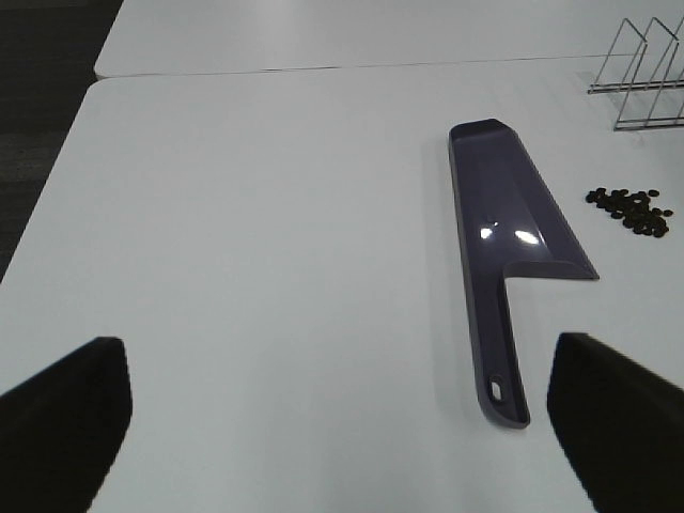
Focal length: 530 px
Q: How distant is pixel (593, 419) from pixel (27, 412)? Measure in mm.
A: approximately 102 mm
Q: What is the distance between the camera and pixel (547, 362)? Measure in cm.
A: approximately 40.8 cm
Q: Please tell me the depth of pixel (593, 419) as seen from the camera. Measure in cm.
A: approximately 10.4 cm
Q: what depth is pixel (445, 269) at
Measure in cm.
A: approximately 46.5 cm
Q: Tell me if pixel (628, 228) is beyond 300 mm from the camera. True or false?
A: true
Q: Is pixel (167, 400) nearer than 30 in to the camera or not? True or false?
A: true
